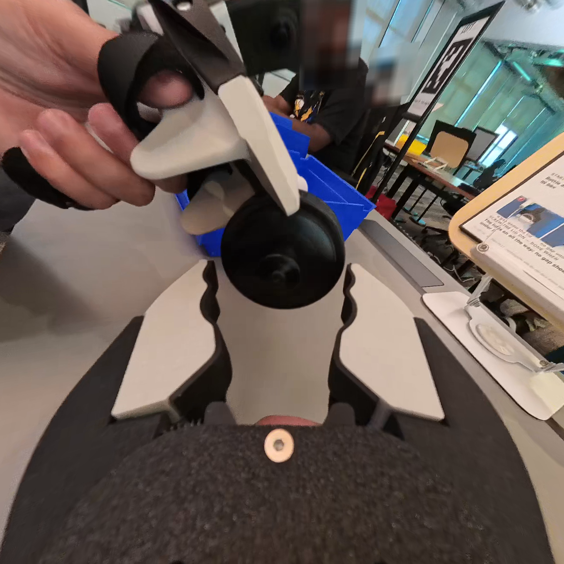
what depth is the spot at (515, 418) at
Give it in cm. 30.4 cm
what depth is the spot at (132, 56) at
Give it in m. 0.087 m
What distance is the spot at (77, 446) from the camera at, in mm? 52 mm
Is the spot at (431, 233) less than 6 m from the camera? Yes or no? yes
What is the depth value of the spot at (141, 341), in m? 0.077 m
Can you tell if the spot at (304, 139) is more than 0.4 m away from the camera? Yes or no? yes
